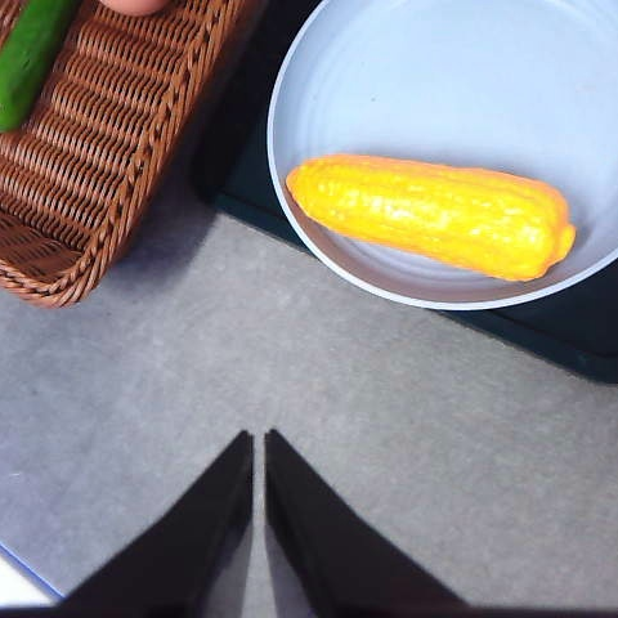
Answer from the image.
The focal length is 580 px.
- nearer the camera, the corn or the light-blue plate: corn
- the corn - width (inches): 1.7
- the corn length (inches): 5.5
